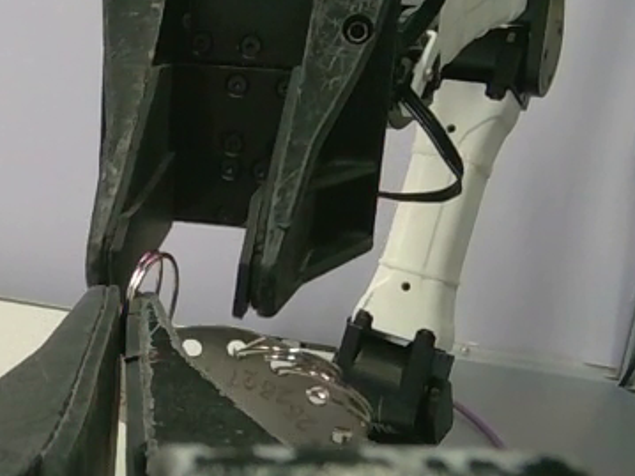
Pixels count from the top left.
Please tell me the depth of the point at (220,183) as seen from the camera. Reply in plain English.
23.8 cm or so.
From this vantage point, how far off is the point at (547,161)? Reply in plain English.
Around 86.0 cm.
The point at (142,202) is how far from the camera? Reply in plain English.
Estimated at 18.5 cm.
What's the depth of the point at (117,48) in this frame? Reply in plain English.
It's roughly 19.7 cm from the lens.
Please tell me whether the point at (200,282) or the point at (248,115) is farther from the camera. Reply in plain English.
The point at (200,282), it's more distant.
